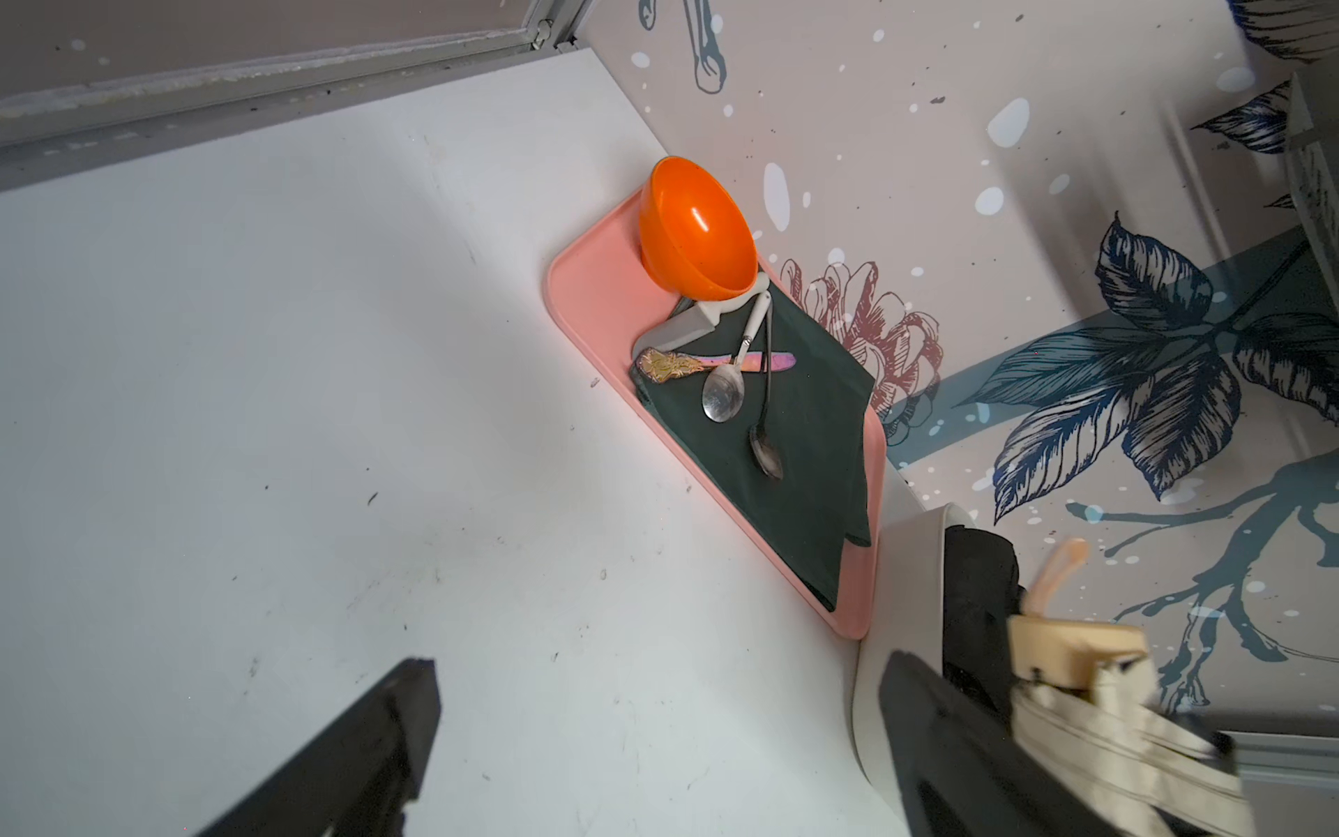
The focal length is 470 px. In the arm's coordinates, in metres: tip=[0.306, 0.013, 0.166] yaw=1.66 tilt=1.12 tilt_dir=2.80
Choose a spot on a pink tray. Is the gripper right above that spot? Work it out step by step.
Pink tray: at (602, 294)
Where the gripper would land: (420, 677)
Gap right in the image ~ 0.072 m
Gap up in the image ~ 0.230 m
Image right, in the arm's axes = (cos(yaw), sin(yaw)) = (cos(1.66), sin(1.66)) = (-0.089, 0.996)
Image up, in the arm's axes = (-sin(yaw), cos(yaw)) = (-0.996, -0.089)
Move = gap right * image right + gap up * image up = 0.072 * (-0.089, 0.996) + 0.230 * (-0.996, -0.089) = (-0.235, 0.051) m
Goal = tip + move = (0.306, 0.013) + (-0.235, 0.051) = (0.071, 0.064) m
Distance to move = sqrt((-0.235)**2 + 0.051**2) = 0.240 m
Lined up (within 0.02 m)? 0.240 >= 0.02, so no
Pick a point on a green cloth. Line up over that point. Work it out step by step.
Green cloth: at (806, 513)
Where the gripper would land: (420, 677)
Gap right in the image ~ 0.285 m
Gap up in the image ~ 0.116 m
Image right, in the arm's axes = (cos(yaw), sin(yaw)) = (cos(1.66), sin(1.66)) = (-0.089, 0.996)
Image up, in the arm's axes = (-sin(yaw), cos(yaw)) = (-0.996, -0.089)
Move = gap right * image right + gap up * image up = 0.285 * (-0.089, 0.996) + 0.116 * (-0.996, -0.089) = (-0.141, 0.274) m
Goal = tip + move = (0.306, 0.013) + (-0.141, 0.274) = (0.165, 0.287) m
Distance to move = sqrt((-0.141)**2 + 0.274**2) = 0.308 m
Already lined up (within 0.02 m)? 0.308 >= 0.02, so no
